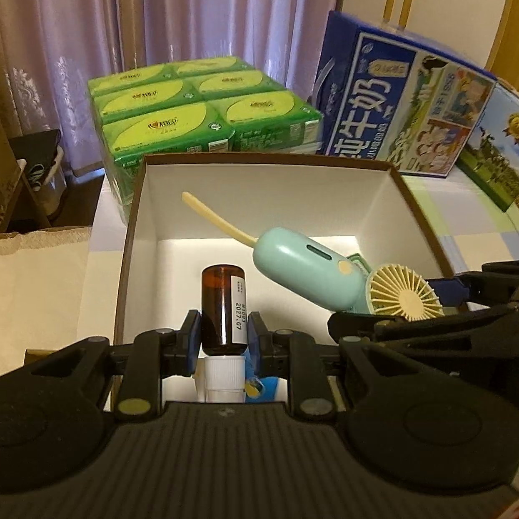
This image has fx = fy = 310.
Input: What's the real length of the brown medicine bottle, longest dimension?
1. 79 mm
2. 146 mm
3. 23 mm
4. 43 mm
Output: 4
Input: distance the white box located at [353, 205] and the wooden stick located at [405, 8]
1. 421 mm
2. 768 mm
3. 1401 mm
4. 231 mm
Output: 2
Input: distance from camera to the wooden stick located at [405, 8]?
1. 1107 mm
2. 4095 mm
3. 576 mm
4. 2129 mm
Output: 3
Input: Teleop here, how wide is the brown medicine bottle so I can set the jaws?
1. 10 mm
2. 21 mm
Output: 2
Input: Work out which of the white cap located at [225, 371] and the white box is closer to the camera.
1. the white box
2. the white cap
Output: 2
Input: How far is the blue milk carton case located at [399, 98] from where the picture was taken?
1. 559 mm
2. 324 mm
Output: 2
